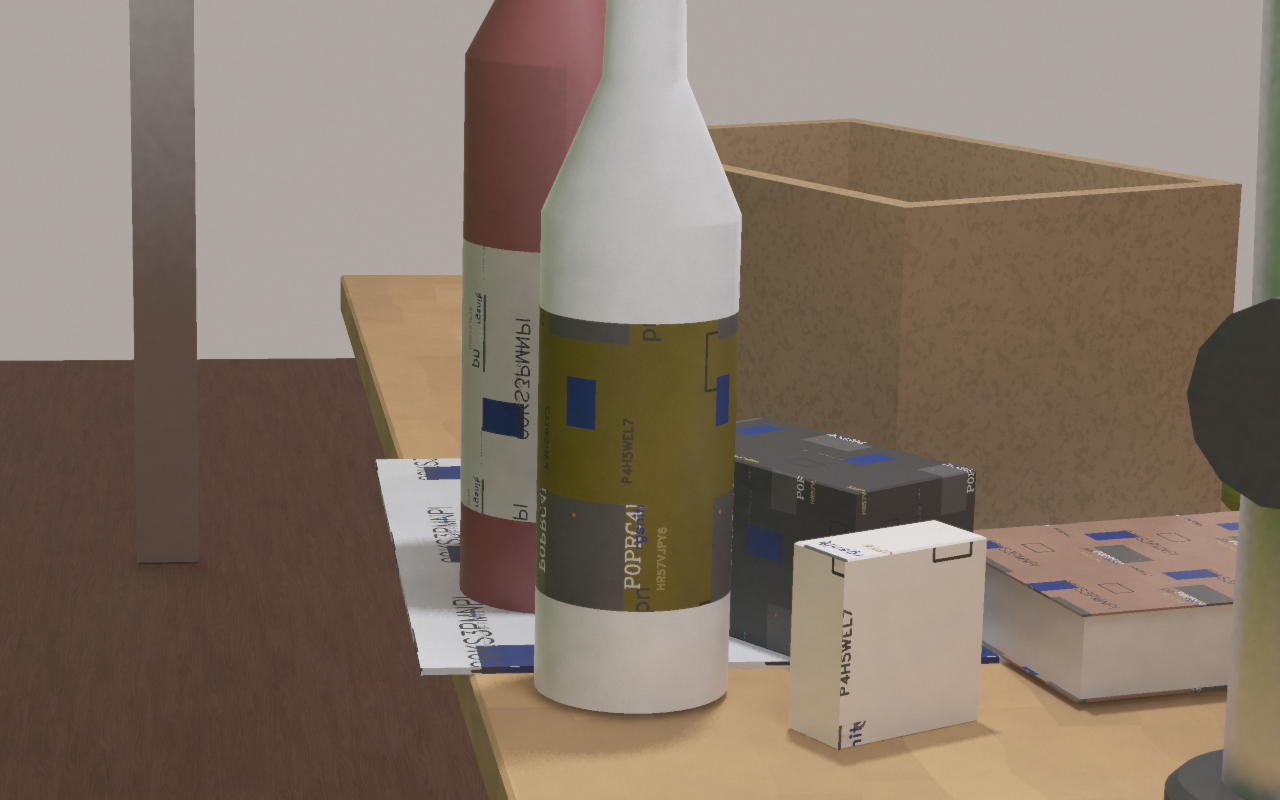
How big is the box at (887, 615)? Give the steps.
Real size ≈ 8.0 cm
Edge pixels: (883, 740), (890, 527)
Apparent size = √((890 − 883)² + (740 − 527)²) = 213 px
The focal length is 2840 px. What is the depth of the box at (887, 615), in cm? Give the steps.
Distance = focal length × real size ÷ apparent size = 2840 × 8.0 ÷ 213 = 106.7 cm
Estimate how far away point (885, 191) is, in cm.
154.1
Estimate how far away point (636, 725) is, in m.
1.07
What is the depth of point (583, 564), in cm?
107.1
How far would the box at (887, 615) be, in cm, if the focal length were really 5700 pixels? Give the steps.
Distance = focal length × real size ÷ apparent size = 5700 × 8.0 ÷ 213 = 214.1 cm
